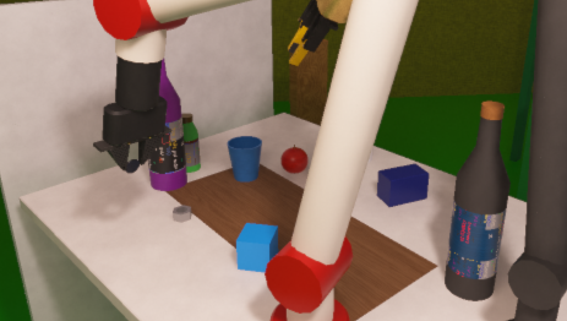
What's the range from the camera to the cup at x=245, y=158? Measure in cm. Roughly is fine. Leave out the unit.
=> 112
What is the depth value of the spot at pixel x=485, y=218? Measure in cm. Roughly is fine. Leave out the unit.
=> 73
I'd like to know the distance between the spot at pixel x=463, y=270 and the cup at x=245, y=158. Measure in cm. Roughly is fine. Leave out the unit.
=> 52
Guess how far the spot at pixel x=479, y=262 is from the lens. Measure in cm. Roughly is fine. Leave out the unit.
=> 76
